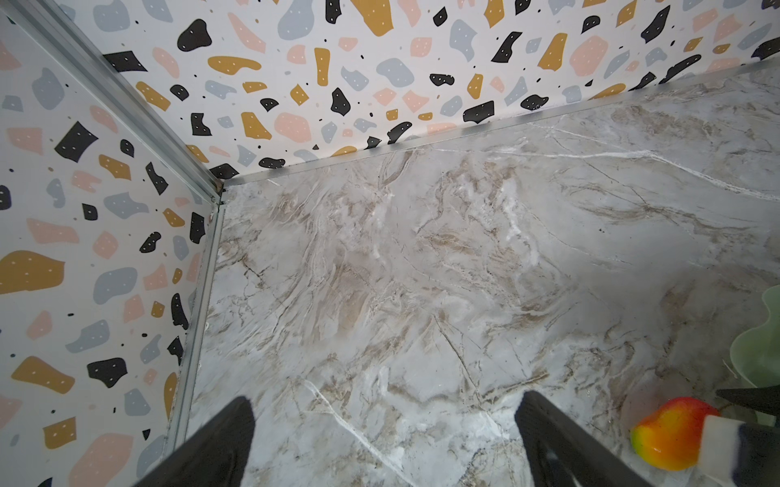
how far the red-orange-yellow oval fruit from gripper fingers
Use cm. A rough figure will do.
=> 31 cm
